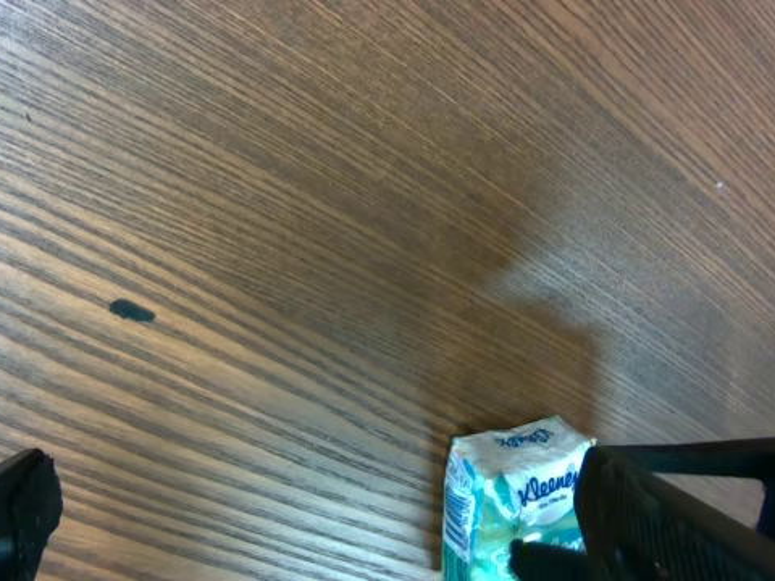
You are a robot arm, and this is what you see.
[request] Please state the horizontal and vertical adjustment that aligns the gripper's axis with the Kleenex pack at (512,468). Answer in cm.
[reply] right 7.0 cm; down 6.6 cm
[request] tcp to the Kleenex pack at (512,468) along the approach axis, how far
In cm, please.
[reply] 6.9 cm
